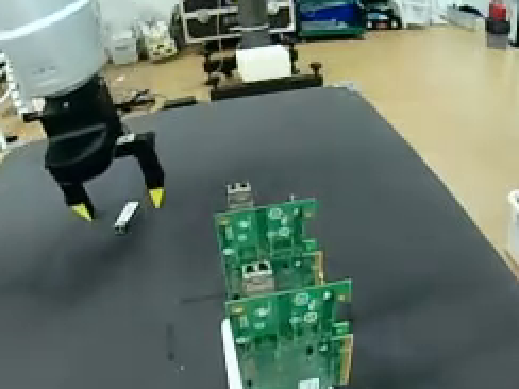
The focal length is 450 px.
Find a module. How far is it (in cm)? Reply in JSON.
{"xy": [294, 339], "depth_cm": 24.3}
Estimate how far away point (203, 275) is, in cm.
45.8
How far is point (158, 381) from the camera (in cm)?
36.7
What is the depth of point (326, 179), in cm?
55.7
